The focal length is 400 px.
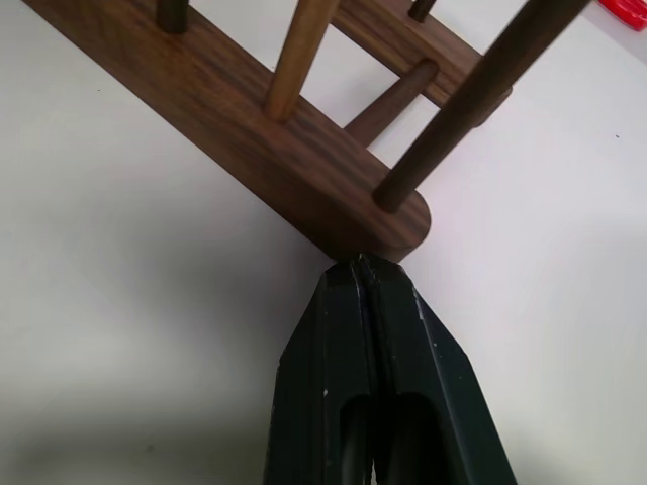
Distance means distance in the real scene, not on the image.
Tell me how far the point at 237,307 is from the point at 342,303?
1.49 inches

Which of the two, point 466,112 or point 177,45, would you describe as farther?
point 177,45

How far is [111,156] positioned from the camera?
4.25 inches

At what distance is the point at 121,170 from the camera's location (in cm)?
10.7

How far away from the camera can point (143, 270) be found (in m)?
0.096

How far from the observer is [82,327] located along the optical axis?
0.281 ft

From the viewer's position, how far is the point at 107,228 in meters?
0.098

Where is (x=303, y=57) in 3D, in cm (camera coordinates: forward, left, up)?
(8.3, 0.3, 3.9)

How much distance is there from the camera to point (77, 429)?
0.077m

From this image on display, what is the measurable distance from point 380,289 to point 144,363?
2.14 inches

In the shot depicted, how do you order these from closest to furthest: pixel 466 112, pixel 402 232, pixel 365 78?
pixel 466 112, pixel 402 232, pixel 365 78

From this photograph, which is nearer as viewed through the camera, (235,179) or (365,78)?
(235,179)

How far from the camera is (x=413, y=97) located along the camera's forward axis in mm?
149

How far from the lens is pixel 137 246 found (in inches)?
3.88

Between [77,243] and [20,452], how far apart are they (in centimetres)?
4.4

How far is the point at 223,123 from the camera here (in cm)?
10.0

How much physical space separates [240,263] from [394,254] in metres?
0.040

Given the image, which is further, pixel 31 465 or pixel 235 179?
pixel 235 179

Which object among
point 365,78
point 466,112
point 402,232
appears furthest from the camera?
point 365,78

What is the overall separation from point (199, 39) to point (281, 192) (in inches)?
1.81

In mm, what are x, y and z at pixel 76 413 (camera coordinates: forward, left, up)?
(78, 48, -34)

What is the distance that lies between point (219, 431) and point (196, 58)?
3.55 inches

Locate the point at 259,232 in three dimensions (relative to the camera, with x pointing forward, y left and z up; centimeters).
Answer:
(11.2, 1.6, 0.3)
